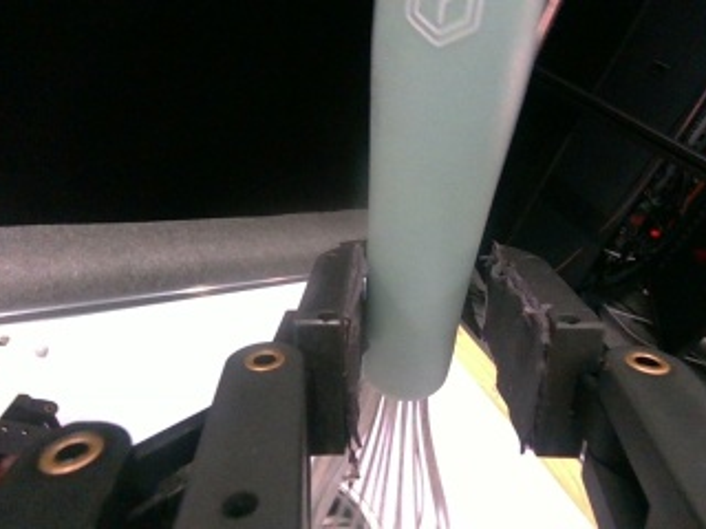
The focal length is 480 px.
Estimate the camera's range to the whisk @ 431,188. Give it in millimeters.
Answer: 78 mm
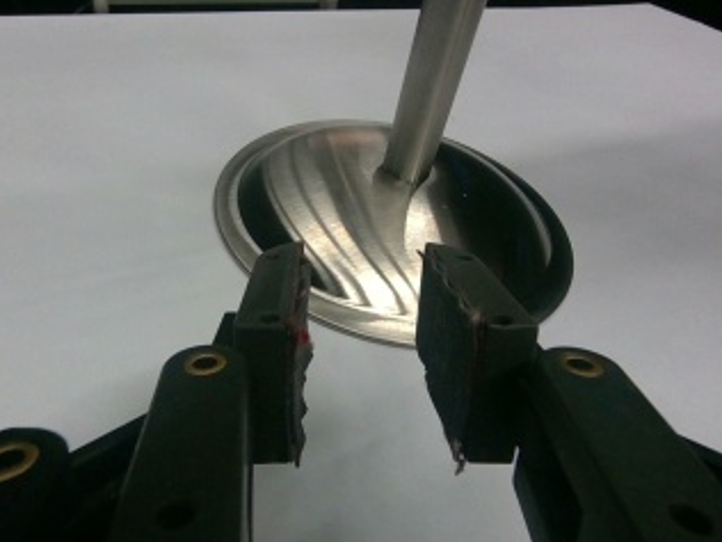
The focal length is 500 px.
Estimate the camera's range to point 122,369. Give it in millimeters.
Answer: 133 mm
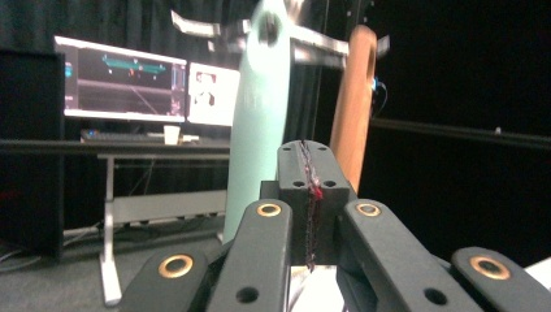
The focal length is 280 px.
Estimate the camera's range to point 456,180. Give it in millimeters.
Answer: 1154 mm
